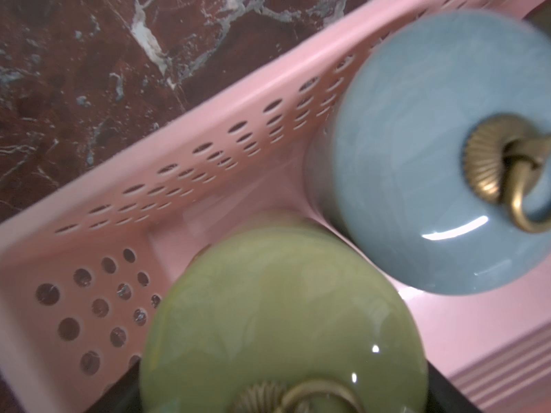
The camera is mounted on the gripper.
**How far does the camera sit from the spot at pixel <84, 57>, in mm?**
150

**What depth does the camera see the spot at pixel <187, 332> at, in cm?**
6.0

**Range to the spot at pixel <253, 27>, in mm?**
147

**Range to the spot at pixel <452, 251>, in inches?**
2.5

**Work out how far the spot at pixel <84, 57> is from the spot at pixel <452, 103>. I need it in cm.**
20.2

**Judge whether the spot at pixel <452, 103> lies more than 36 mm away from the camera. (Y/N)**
Y

